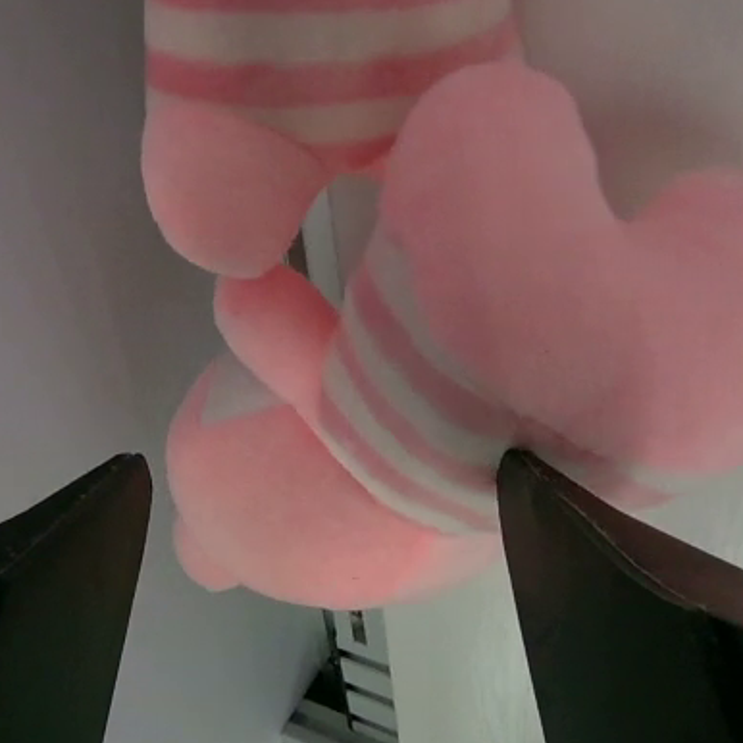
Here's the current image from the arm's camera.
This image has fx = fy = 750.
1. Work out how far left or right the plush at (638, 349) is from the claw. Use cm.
right 5.5 cm
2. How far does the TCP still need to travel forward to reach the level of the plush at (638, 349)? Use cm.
approx. 0.6 cm
